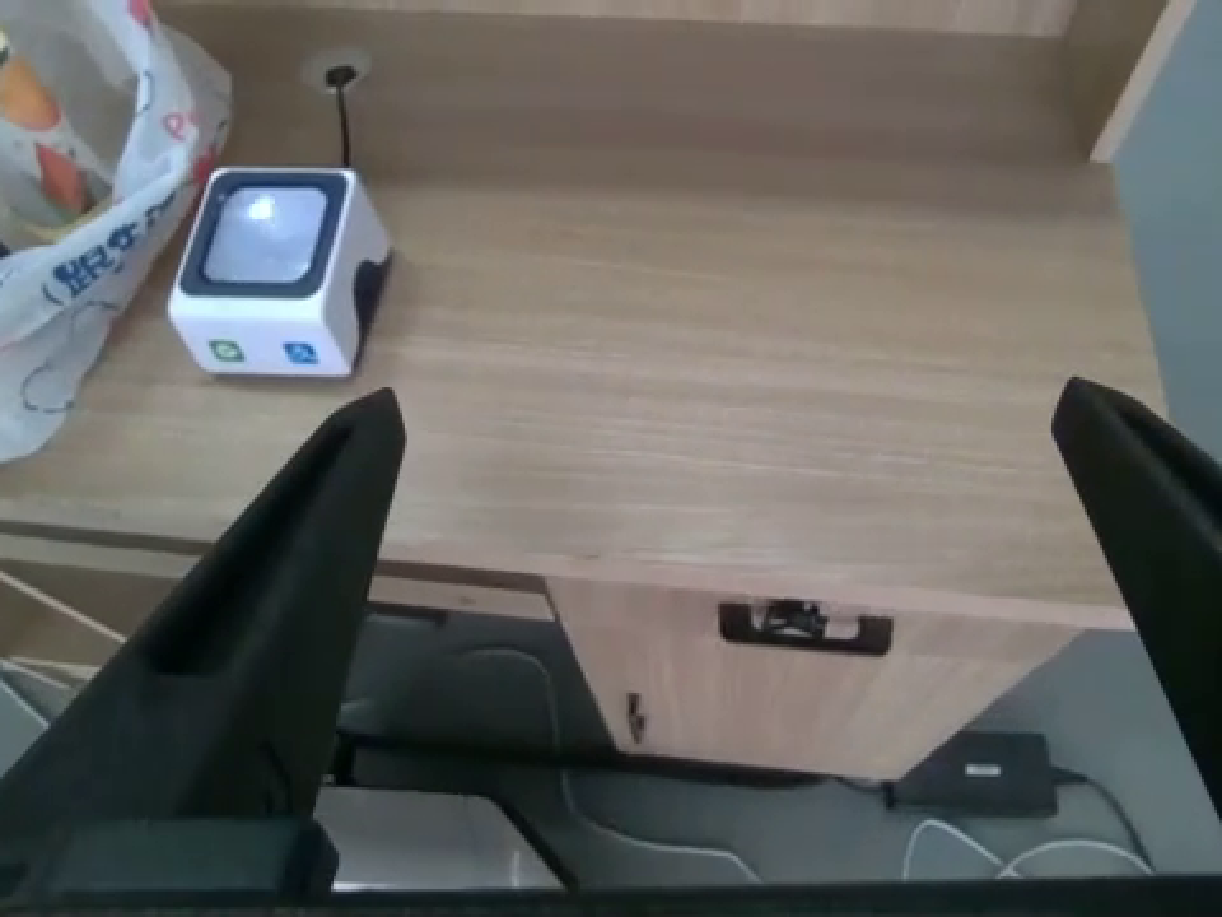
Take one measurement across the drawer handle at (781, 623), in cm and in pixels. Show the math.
Actual size ≈ 10.5 cm
Opposite edges: (718, 617), (893, 634)
Size in pixels = √((893 - 718)² + (634 - 617)²) = 176 px
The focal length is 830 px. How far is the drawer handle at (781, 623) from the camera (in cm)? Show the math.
Distance from the camera = focal length × actual size / size in pixels = 830 × 10.5 / 176 = 49.5 cm
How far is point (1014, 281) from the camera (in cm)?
53.2
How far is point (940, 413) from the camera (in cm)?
48.1
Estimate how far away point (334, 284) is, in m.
0.474
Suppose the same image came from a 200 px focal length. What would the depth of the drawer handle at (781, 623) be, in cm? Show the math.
Distance from the camera = focal length × actual size / size in pixels = 200 × 10.5 / 176 = 11.9 cm
